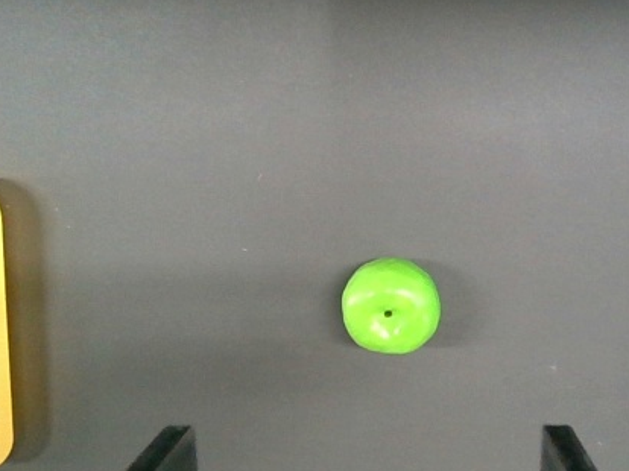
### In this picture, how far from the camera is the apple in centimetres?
45.1 cm

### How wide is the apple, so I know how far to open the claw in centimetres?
7.9 cm

